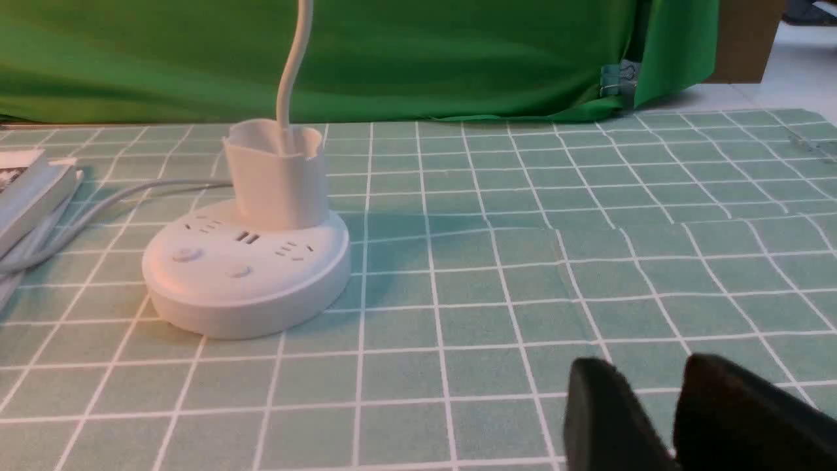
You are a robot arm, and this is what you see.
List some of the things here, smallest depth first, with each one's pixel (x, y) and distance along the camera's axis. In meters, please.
- white power strip: [268, 259], 0.377 m
- green cloth: [99, 61], 0.597 m
- brown cardboard box: [747, 29], 0.701 m

